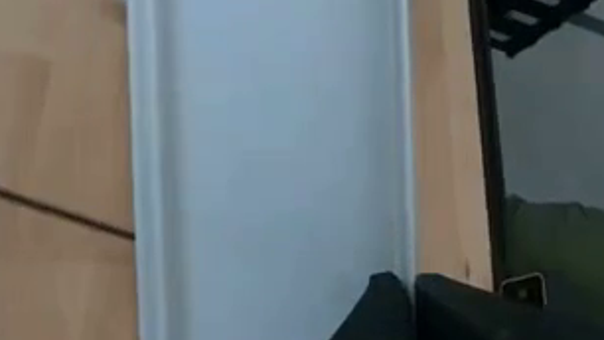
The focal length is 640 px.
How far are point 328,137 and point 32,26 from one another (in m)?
0.359

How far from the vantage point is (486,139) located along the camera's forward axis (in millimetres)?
520

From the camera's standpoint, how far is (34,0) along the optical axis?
16.32 inches

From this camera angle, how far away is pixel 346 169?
3.99 inches

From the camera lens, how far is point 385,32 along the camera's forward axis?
0.103 meters

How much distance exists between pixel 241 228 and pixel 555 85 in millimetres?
1766

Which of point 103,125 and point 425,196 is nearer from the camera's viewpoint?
point 103,125

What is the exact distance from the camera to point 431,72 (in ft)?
1.721

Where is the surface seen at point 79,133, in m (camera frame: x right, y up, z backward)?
(-0.131, 0.021, -0.394)

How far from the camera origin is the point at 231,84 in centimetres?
10.5

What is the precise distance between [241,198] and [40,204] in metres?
0.298

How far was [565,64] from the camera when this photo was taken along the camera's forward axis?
5.765 feet

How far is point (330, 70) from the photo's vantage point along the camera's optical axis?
0.102m

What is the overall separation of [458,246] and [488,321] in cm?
41.0

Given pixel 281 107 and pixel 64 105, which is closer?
pixel 281 107

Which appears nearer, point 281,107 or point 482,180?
point 281,107

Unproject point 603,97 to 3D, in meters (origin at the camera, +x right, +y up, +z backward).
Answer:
(0.865, 0.207, -1.768)
